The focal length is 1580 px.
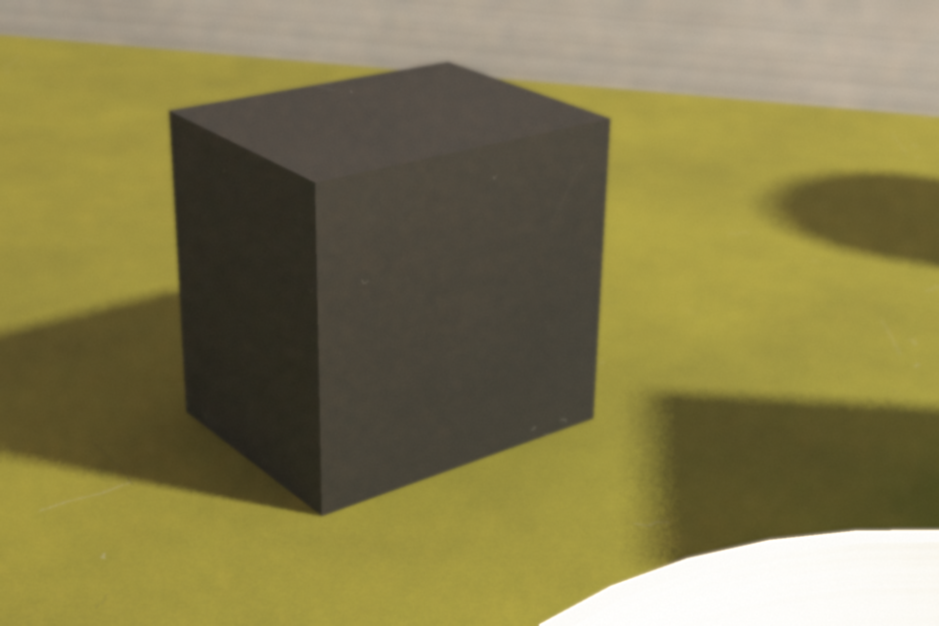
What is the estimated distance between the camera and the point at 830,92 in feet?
2.466

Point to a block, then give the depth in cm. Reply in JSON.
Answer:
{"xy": [387, 274], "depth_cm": 28.1}

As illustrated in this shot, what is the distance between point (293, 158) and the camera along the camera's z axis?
27.6cm

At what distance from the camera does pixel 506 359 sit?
12.07 inches

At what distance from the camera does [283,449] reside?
0.973ft

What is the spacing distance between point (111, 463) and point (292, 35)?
20.92 inches

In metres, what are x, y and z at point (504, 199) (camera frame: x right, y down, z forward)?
(0.006, -0.021, 0.292)

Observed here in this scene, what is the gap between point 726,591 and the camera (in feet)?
0.693

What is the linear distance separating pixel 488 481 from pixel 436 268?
1.75 inches

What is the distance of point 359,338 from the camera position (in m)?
0.282

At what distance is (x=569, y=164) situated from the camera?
0.300 m

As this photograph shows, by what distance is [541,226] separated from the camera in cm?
30.1

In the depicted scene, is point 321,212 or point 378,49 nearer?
point 321,212

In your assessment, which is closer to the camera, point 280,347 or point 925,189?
point 280,347

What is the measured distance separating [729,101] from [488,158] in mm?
282

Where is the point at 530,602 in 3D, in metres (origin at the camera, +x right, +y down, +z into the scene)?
(0.010, 0.049, 0.266)

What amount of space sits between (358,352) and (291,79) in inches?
11.82
